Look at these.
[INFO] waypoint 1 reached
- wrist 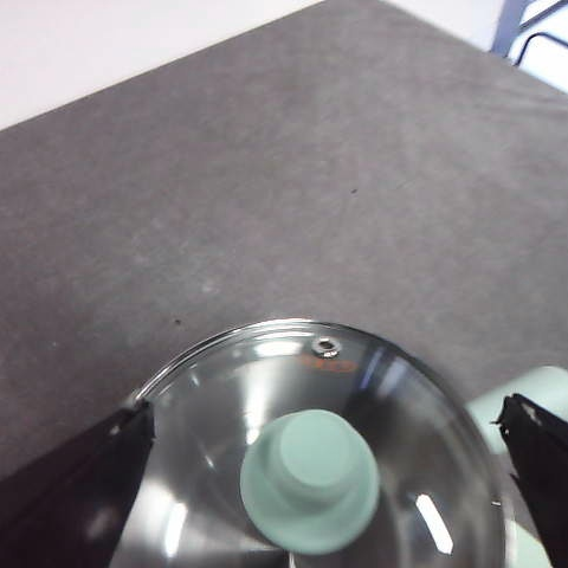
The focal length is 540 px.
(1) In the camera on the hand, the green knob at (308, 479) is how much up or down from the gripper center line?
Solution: Approximately 4.8 cm down.
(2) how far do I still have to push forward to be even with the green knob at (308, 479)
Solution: It's 3.5 cm.
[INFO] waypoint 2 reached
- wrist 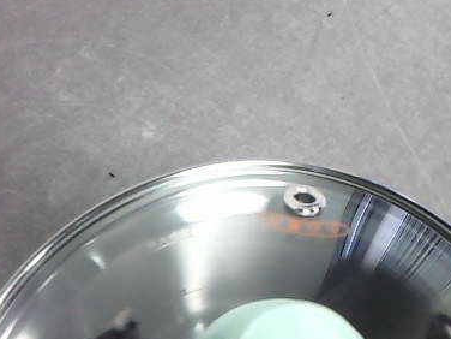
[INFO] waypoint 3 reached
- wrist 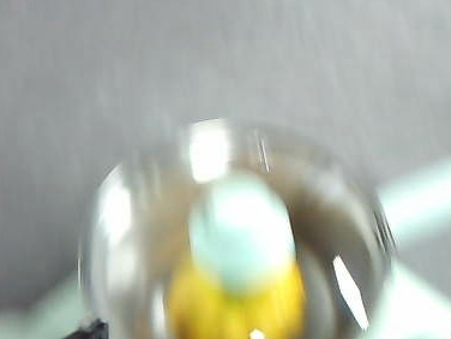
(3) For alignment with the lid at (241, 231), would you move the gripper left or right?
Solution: From what I can see, left.
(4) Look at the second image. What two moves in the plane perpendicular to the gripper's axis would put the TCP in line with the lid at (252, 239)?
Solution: Just 1.1 cm to the left and 0.3 cm up.
